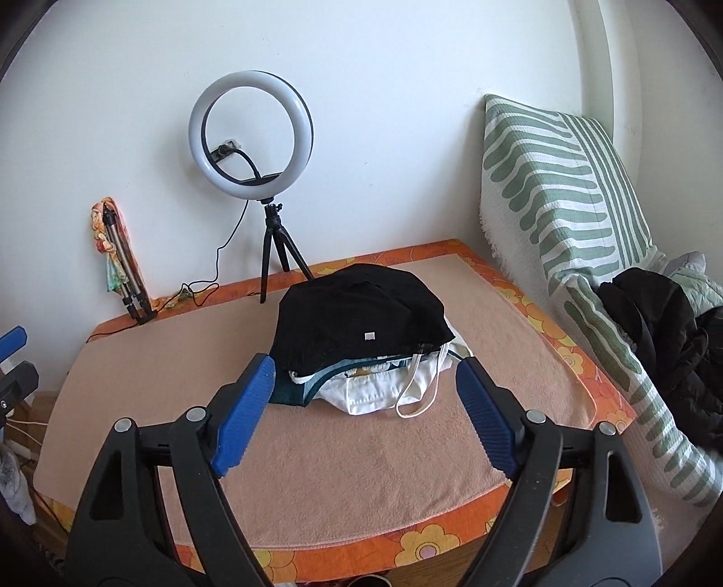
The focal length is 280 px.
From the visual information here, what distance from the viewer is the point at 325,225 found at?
66.1 cm

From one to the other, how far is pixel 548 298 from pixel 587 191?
13.07 inches

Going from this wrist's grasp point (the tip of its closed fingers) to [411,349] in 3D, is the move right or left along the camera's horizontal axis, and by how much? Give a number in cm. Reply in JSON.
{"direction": "right", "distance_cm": 6.3}

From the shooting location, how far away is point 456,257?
2.197 ft

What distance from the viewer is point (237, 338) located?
486 mm

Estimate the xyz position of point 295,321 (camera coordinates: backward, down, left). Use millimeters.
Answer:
(-390, 54, 97)

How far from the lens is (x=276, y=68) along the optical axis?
0.43 metres

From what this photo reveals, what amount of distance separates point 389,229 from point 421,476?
0.58 metres

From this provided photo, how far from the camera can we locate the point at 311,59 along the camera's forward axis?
437 millimetres

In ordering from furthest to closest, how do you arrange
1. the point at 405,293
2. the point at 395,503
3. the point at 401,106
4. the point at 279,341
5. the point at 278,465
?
the point at 401,106, the point at 405,293, the point at 279,341, the point at 278,465, the point at 395,503

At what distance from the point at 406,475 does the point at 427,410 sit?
0.10 m

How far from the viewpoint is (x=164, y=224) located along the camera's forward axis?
538 mm

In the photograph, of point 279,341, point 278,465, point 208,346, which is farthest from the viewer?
point 208,346

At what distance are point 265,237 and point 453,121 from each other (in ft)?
1.75

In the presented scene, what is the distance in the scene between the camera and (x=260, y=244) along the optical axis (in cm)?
64.2

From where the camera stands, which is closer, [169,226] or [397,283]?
[397,283]

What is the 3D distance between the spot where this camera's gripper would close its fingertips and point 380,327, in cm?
24.5

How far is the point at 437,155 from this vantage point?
625 millimetres

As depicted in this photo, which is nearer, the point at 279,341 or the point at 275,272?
the point at 279,341

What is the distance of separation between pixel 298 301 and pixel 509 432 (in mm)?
393

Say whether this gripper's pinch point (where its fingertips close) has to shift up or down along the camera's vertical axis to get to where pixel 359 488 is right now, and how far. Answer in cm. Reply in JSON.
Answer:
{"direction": "down", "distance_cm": 19.5}

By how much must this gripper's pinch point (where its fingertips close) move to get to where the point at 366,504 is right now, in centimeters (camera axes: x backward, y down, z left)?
(-10.6, 20.6, -0.3)

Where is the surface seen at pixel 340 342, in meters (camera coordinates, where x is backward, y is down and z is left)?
(-0.360, 0.076, 0.030)

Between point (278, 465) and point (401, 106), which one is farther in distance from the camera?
point (401, 106)

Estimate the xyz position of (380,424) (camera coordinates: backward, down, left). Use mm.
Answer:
(-324, 180, -22)

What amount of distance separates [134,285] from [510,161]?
3.231ft

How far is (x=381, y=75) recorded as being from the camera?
1.609ft
